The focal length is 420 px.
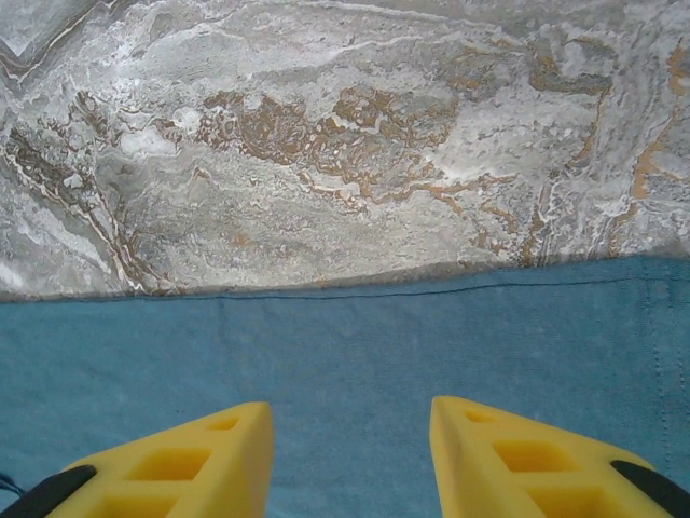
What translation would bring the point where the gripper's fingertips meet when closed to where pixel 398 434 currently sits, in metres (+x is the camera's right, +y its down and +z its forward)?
(0.022, 0.041, 0.089)

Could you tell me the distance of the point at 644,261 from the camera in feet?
0.454

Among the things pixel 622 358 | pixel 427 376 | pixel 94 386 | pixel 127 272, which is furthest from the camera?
pixel 94 386

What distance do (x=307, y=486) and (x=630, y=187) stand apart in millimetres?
189

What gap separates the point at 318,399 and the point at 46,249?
0.201m

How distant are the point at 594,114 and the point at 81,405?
31.8 cm

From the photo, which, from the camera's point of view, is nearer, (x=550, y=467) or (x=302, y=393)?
(x=550, y=467)

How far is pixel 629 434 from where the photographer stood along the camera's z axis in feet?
0.482

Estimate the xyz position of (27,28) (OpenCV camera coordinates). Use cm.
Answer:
(-18.5, -13.4, 24.2)

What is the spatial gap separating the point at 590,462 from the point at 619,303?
0.327 feet

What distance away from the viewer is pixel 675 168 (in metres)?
0.132

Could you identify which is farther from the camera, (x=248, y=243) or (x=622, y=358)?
(x=248, y=243)

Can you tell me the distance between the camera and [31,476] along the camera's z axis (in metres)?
0.303

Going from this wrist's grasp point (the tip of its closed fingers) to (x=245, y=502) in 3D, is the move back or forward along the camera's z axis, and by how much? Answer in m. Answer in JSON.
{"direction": "back", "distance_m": 0.020}

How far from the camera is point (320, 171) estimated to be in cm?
18.1

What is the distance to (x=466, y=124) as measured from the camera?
0.155 metres

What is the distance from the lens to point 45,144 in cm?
24.9

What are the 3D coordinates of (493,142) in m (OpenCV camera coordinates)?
(0.053, -0.042, 0.152)

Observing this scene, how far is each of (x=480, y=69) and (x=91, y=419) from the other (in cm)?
29.6

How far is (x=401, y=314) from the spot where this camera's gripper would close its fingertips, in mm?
85

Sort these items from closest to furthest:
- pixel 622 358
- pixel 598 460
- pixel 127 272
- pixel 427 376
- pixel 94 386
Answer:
pixel 598 460 → pixel 622 358 → pixel 427 376 → pixel 127 272 → pixel 94 386

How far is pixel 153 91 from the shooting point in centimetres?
21.1

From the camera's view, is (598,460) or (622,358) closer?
(598,460)

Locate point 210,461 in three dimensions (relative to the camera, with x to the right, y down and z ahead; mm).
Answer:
(-22, 32, 66)

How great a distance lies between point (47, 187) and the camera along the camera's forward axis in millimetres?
254

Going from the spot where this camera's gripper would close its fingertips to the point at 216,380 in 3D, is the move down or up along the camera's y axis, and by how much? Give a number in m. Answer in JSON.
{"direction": "down", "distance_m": 0.028}

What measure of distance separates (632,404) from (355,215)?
0.402 ft
